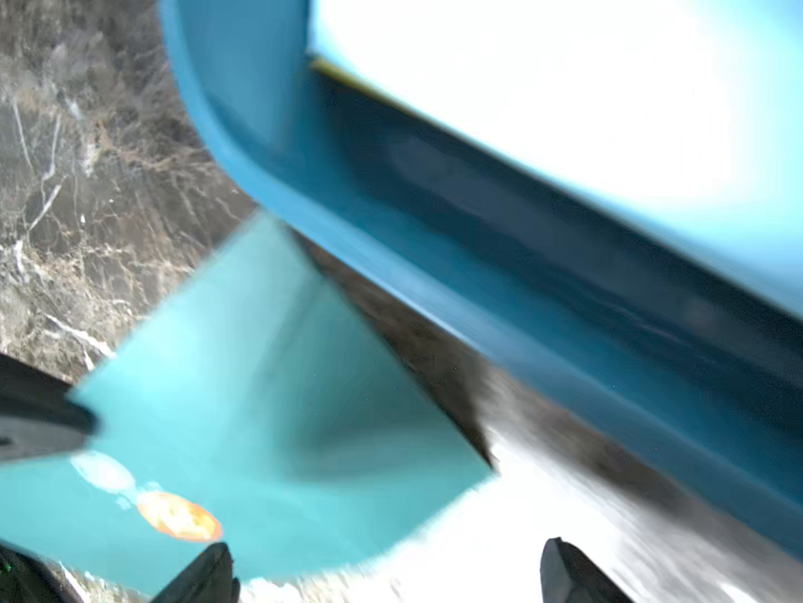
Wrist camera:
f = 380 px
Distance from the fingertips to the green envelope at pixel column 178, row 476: 7.3 cm.
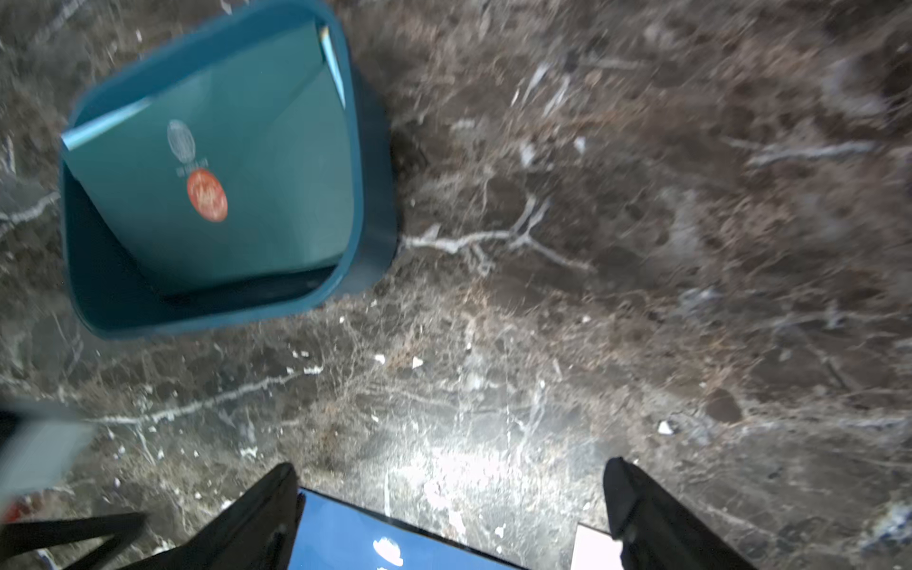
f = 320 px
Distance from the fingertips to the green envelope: 21.6 cm.
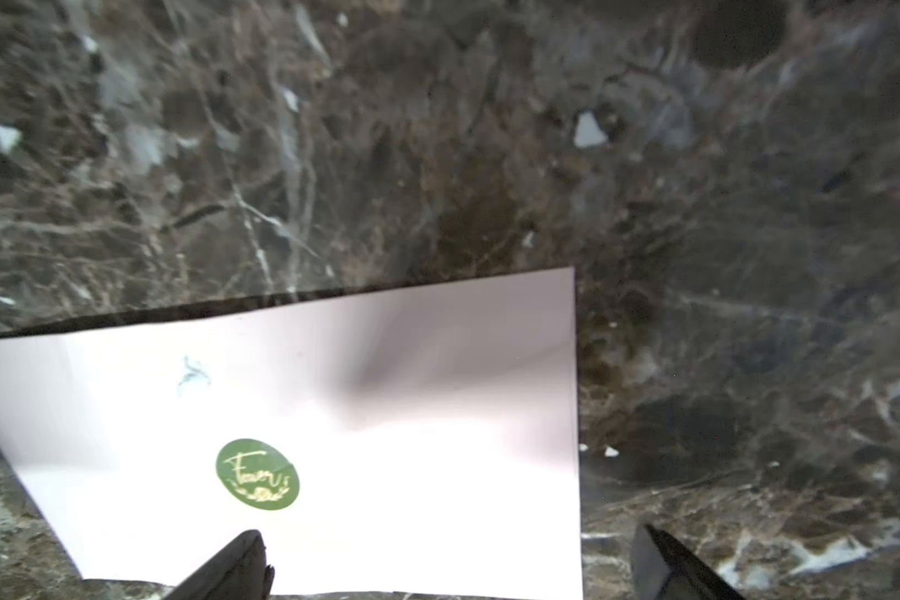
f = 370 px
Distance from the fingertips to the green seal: 8.0 cm.
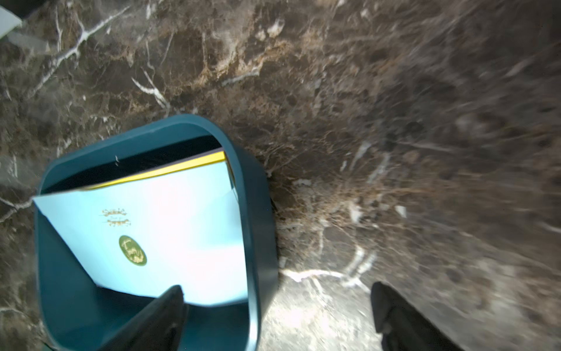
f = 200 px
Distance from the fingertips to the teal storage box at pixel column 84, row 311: 22.4 cm.
